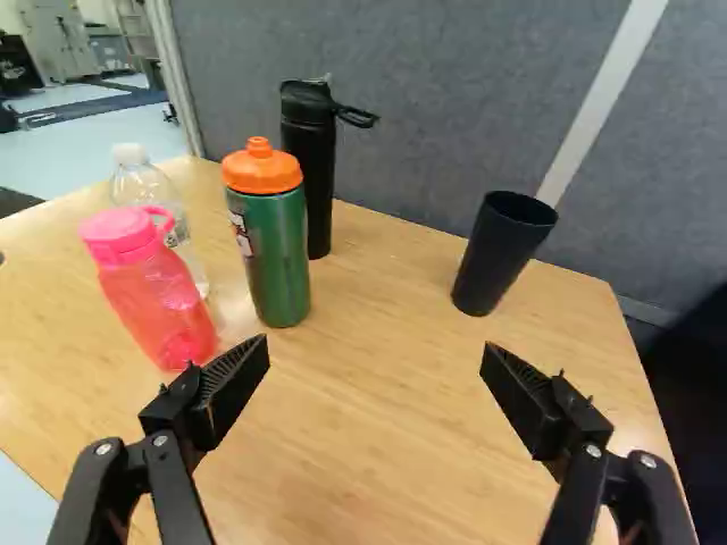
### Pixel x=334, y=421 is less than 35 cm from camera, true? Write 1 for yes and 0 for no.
1

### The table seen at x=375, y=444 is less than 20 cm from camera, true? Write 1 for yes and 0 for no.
0

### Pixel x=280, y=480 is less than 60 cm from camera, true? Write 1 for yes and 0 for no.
1

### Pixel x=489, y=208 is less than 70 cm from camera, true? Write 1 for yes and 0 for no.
1

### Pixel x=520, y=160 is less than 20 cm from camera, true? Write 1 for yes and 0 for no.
0

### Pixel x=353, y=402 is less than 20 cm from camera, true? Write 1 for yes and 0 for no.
0

